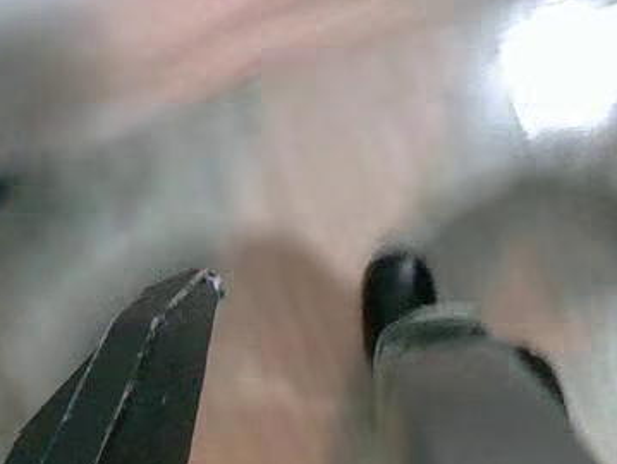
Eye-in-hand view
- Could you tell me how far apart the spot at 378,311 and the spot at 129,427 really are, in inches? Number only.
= 21.7
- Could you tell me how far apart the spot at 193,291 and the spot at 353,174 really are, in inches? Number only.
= 21.8
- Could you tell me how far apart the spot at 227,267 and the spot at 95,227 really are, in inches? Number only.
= 5.1
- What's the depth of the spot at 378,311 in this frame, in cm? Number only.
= 62.3
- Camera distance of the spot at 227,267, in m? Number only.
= 0.675
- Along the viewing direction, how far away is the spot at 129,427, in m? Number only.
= 0.079
